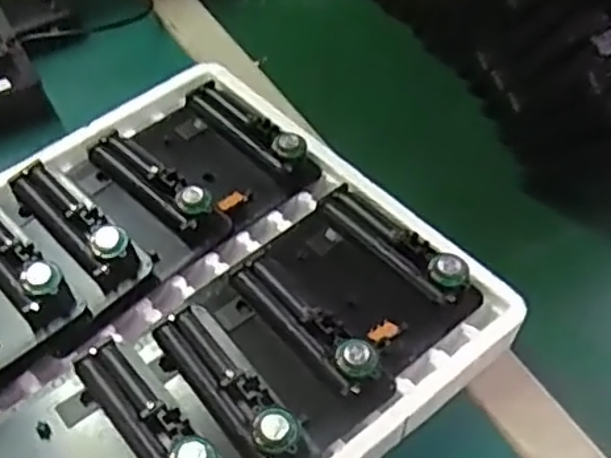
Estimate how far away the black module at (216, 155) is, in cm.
48.1
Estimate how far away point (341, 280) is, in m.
0.398
